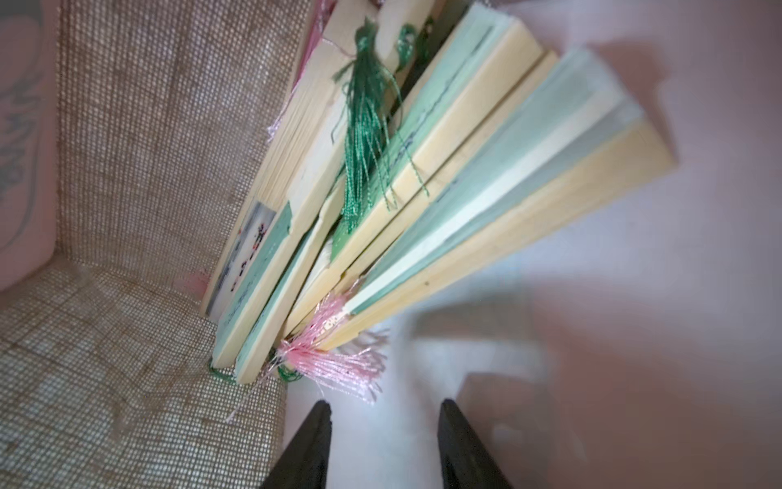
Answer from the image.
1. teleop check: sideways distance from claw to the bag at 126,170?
6.2 inches to the left.
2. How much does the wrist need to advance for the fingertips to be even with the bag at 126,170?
Approx. 4.2 inches.
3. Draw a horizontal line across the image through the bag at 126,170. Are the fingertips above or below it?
Below.
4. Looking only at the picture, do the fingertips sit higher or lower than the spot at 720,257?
Lower.
